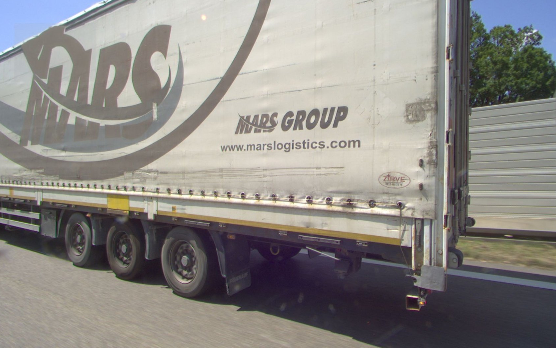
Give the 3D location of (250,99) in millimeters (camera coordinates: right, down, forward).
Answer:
(-286, -743, 3363)

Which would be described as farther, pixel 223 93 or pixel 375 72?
pixel 223 93

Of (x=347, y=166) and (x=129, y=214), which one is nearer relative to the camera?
(x=347, y=166)

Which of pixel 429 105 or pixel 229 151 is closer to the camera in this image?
pixel 429 105

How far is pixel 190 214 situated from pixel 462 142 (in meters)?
2.93

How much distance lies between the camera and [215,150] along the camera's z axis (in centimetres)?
364

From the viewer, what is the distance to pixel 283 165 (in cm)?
315

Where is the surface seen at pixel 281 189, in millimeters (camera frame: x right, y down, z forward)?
(36, 141, 3152)

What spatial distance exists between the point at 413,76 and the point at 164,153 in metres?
3.00

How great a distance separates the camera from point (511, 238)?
23.0 feet

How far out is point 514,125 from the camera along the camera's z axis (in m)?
7.21

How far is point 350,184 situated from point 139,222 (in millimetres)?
3138

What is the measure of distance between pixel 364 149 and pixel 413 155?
1.27 feet

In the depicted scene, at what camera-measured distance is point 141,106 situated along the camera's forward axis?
14.3ft

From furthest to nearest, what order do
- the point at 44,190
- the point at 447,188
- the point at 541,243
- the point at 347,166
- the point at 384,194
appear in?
the point at 44,190, the point at 541,243, the point at 347,166, the point at 384,194, the point at 447,188

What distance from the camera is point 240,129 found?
3.45 m

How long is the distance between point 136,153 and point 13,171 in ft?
13.8

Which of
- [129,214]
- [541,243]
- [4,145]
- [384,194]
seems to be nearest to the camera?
[384,194]

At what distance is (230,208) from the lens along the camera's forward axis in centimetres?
354

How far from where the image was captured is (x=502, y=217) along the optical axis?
23.9 feet

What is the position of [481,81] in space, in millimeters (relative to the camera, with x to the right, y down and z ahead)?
(1474, -643, 2312)

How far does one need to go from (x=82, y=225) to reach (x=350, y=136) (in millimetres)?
4718

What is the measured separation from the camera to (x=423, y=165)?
2470 mm
